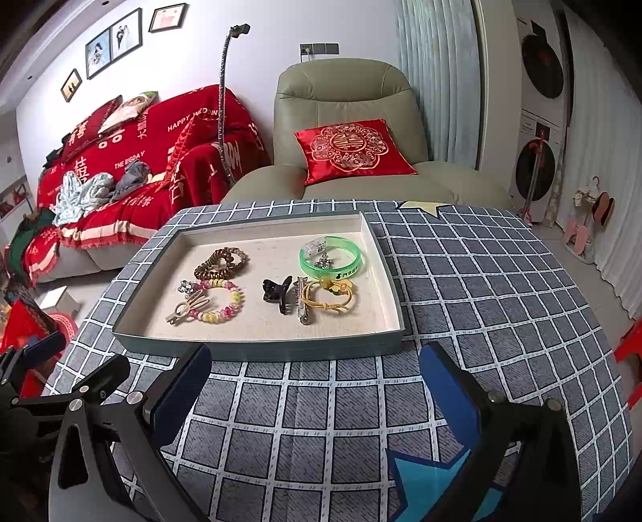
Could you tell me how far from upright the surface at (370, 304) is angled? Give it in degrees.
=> approx. 88 degrees
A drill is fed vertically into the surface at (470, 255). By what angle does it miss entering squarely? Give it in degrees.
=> approx. 0 degrees
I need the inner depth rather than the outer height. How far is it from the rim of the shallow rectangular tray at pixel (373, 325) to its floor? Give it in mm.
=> approx. 30mm
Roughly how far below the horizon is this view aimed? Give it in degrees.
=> approx. 37 degrees
